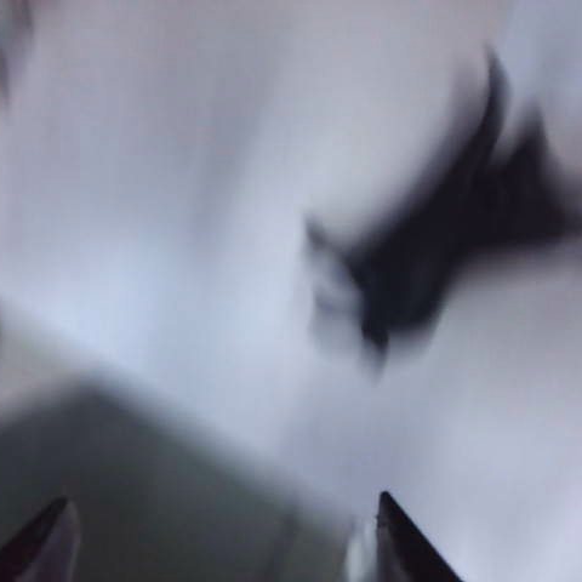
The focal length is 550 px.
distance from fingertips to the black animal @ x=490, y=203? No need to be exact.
8 centimetres
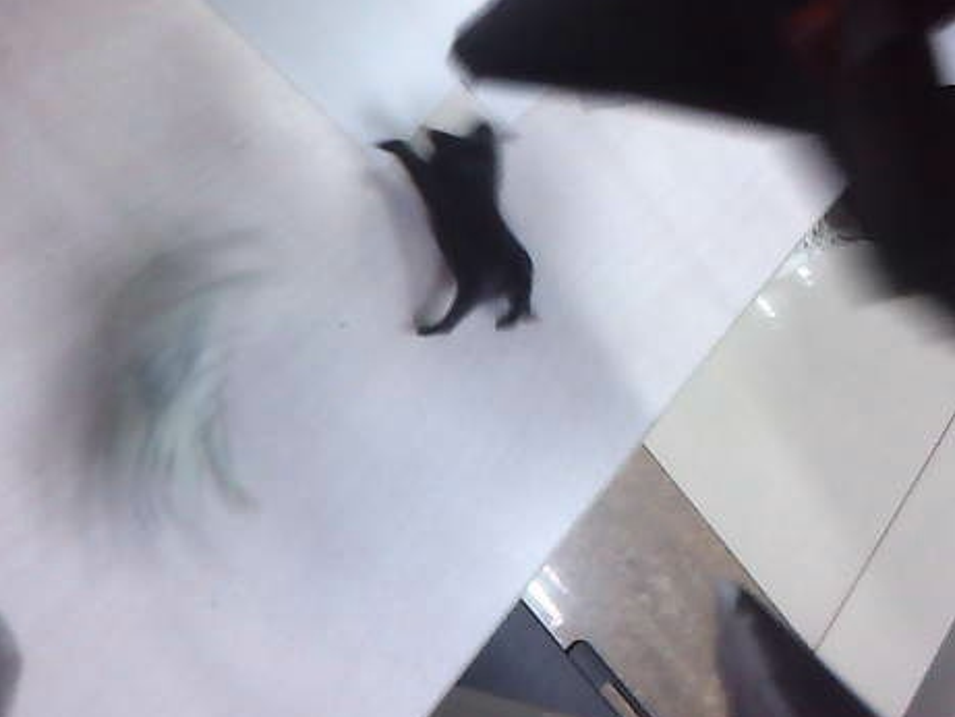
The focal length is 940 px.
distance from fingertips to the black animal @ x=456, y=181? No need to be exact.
17 centimetres
